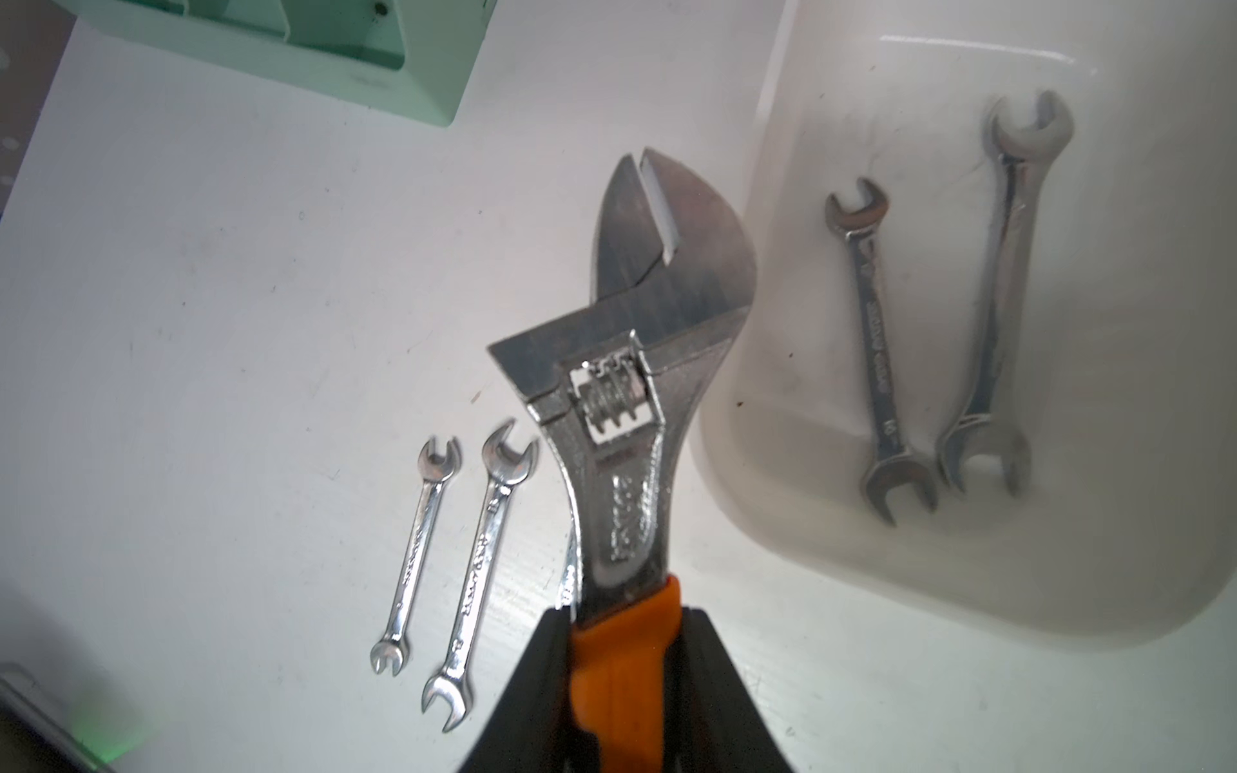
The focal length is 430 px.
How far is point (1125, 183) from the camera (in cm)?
18.8
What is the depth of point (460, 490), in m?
0.240
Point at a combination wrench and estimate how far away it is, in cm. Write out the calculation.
Pixel: (986, 430)
Opposite edges: (984, 454), (1025, 128)
Apparent size = √((1025 − 984)² + (454 − 128)²) = 329 px
Actual size ≈ 13.8 cm
Depth = focal length × actual size ÷ apparent size = 430 × 13.8 ÷ 329 = 18.0 cm
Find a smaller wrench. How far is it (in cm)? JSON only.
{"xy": [509, 465], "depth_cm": 23.3}
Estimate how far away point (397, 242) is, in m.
0.262
